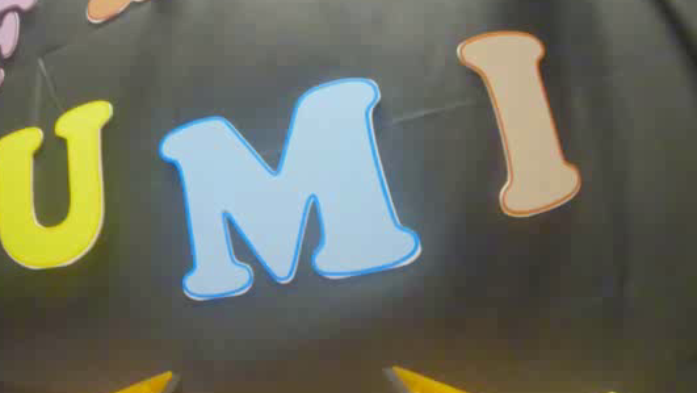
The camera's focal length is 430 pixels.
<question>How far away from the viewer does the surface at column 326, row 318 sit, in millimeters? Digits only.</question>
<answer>553</answer>
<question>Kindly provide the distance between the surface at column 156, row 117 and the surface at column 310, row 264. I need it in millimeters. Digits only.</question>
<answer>369</answer>
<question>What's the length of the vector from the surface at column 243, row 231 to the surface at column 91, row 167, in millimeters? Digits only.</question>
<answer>286</answer>
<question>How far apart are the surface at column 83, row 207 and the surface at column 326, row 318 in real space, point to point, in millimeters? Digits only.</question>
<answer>424</answer>
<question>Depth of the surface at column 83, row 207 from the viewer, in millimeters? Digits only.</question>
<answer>570</answer>
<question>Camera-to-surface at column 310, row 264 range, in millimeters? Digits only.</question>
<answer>569</answer>
